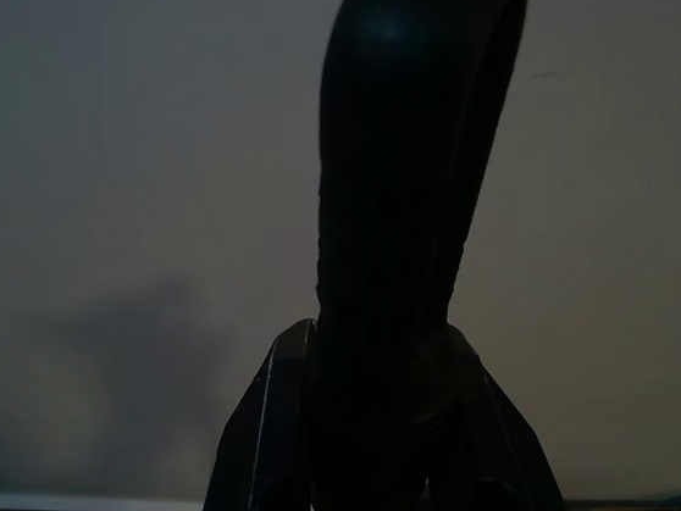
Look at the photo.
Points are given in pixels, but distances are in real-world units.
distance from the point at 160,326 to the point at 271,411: 27 cm
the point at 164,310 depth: 31 cm
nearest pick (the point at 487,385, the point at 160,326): the point at 487,385
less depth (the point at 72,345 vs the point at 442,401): the point at 442,401
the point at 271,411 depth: 7 cm
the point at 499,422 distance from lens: 7 cm
